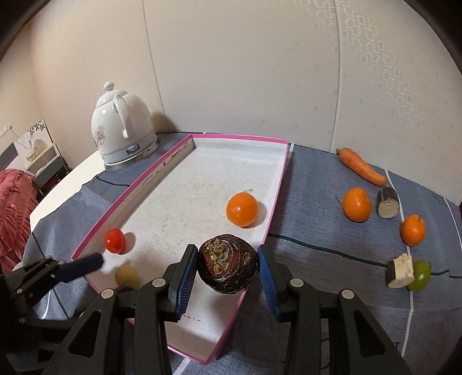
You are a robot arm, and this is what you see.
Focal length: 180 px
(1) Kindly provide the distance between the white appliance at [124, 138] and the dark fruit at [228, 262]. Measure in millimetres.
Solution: 332mm.
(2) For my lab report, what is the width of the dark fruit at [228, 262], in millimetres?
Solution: 41mm.
